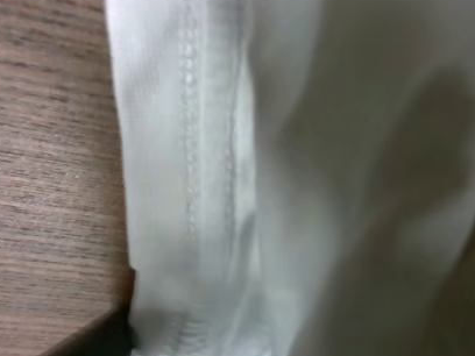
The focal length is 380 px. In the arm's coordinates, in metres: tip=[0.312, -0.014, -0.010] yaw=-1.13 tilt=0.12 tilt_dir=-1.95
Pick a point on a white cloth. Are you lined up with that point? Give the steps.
White cloth: pixel (383, 128)
Where the gripper would land: (267, 314)
Error right in the image ≈ 0.024 m
Error up in the image ≈ 0.051 m
Image right, in the arm's axes = (cos(yaw), sin(yaw)) = (cos(-1.13), sin(-1.13)) = (0.427, -0.904)
Image up, in the arm's axes = (-sin(yaw), cos(yaw)) = (0.904, 0.427)
Move = error right × image right + error up × image up = 0.024 × (0.427, -0.904) + 0.051 × (0.904, 0.427) = (0.056, 0.000) m
Goal = tip + move = (0.312, -0.014) + (0.056, 0.000) = (0.368, -0.014) m
Length of the move = √(0.056² + 0.000²) = 0.056 m
Lined up (within 0.02 m)? 0.056 ≥ 0.02, so no
